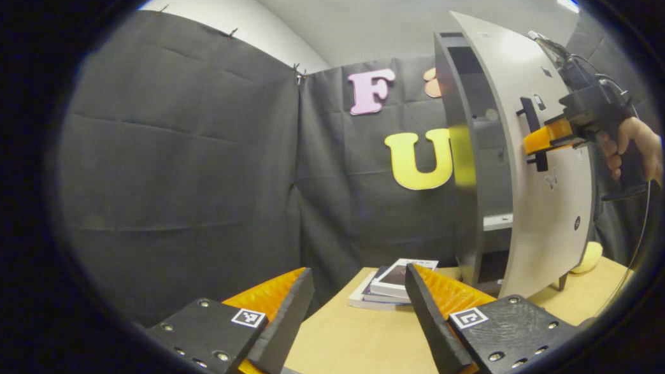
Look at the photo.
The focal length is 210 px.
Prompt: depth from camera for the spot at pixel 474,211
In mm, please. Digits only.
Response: 433

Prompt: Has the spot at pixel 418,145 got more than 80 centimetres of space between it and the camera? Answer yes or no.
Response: yes

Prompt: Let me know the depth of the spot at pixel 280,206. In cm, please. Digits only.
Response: 106.5

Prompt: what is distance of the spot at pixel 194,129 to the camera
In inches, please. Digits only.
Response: 27.4

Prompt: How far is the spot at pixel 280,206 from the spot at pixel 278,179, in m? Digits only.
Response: 0.158

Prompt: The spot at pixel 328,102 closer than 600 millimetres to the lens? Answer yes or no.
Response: no

